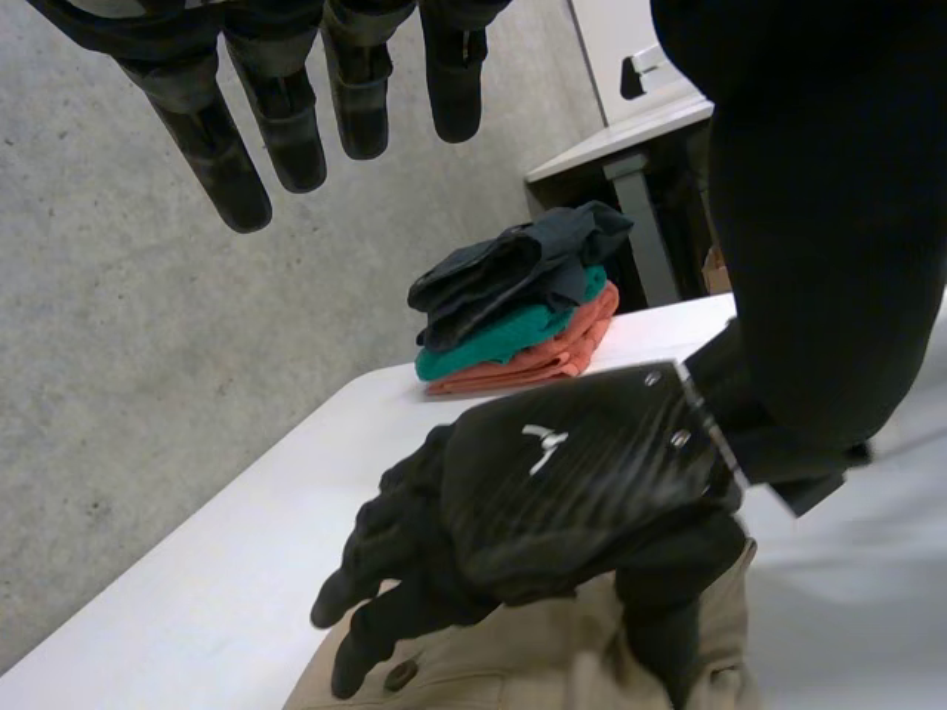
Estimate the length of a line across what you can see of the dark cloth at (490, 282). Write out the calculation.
True size ≈ 26.4 cm
Opposite edges: (415, 308), (627, 237)
Size in the image = √((627 − 415)² + (308 − 237)²) = 224 px
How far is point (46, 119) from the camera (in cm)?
63.2
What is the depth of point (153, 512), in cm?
66.1
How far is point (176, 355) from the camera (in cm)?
71.6
